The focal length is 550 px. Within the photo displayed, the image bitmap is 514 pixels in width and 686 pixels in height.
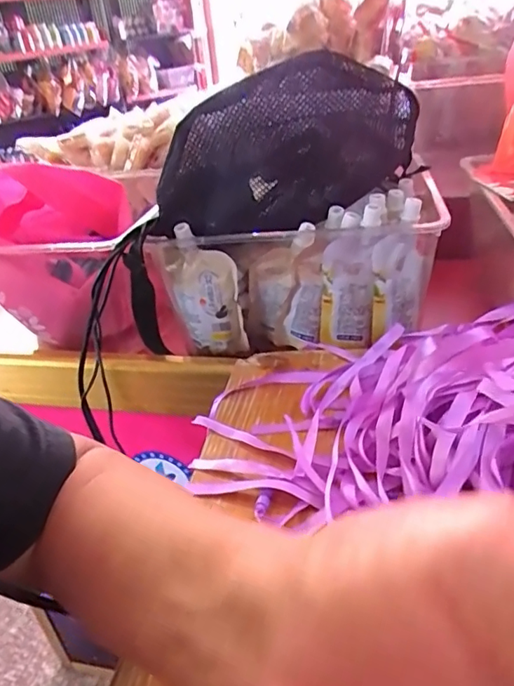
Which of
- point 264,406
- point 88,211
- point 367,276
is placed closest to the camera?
point 264,406

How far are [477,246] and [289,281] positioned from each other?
0.984 feet

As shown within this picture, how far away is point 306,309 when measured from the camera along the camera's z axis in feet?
1.82

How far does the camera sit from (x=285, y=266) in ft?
1.81

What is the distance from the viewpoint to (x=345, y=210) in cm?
52.5

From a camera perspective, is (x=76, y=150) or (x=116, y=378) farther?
(x=76, y=150)

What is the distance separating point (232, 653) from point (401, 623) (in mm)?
57

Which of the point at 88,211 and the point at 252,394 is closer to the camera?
the point at 252,394

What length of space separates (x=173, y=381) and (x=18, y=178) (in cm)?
29.9

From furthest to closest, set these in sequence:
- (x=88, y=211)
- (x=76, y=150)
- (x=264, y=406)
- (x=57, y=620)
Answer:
(x=57, y=620)
(x=76, y=150)
(x=88, y=211)
(x=264, y=406)

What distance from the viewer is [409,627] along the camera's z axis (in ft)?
0.32

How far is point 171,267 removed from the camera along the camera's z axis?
0.56 metres

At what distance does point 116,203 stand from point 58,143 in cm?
30.6

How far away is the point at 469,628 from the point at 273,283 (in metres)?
0.47

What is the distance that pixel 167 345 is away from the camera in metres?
0.62

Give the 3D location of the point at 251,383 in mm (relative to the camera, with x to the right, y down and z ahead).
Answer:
(-5, 35, 474)

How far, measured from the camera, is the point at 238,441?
41.2 centimetres

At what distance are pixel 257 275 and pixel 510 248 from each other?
0.983 feet

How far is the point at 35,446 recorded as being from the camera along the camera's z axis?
0.875 ft

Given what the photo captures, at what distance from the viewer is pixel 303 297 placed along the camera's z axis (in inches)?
21.48

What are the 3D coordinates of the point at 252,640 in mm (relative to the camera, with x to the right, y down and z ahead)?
(-1, 71, 131)

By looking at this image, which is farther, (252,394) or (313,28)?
(313,28)

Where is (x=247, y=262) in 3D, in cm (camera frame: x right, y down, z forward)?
(-1.0, -8.1, 55.2)
